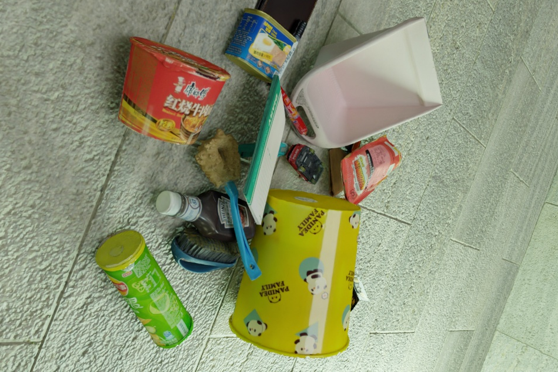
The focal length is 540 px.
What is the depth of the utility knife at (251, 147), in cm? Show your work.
Edges: (238, 150), (288, 147)
Real span parallel to the image plane ≈ 9.0 cm
Span in the image = √((288 − 238)² + (150 − 147)²) = 50 px
Distance from the camera = focal length × real span / span in the image = 540 × 9.0 / 50 = 97.2 cm
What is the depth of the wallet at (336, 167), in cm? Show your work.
Edges: (356, 142), (336, 196)
Real span parallel to the image plane ≈ 12.8 cm
Span in the image = √((356 − 336)² + (196 − 142)²) = 58 px
Distance from the camera = focal length × real span / span in the image = 540 × 12.8 / 58 = 119.2 cm
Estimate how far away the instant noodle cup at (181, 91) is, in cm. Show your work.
Edges: (130, 42), (230, 76)
Real span parallel to the image plane ≈ 14.2 cm
Span in the image = √((230 − 130)² + (76 − 42)²) = 106 px
Distance from the camera = focal length × real span / span in the image = 540 × 14.2 / 106 = 72.3 cm
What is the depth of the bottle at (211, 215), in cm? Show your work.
Edges: (156, 197), (255, 227)
Real span parallel to the image plane ≈ 17.0 cm
Span in the image = √((255 − 156)² + (227 − 197)²) = 103 px
Distance from the camera = focal length × real span / span in the image = 540 × 17.0 / 103 = 89.1 cm
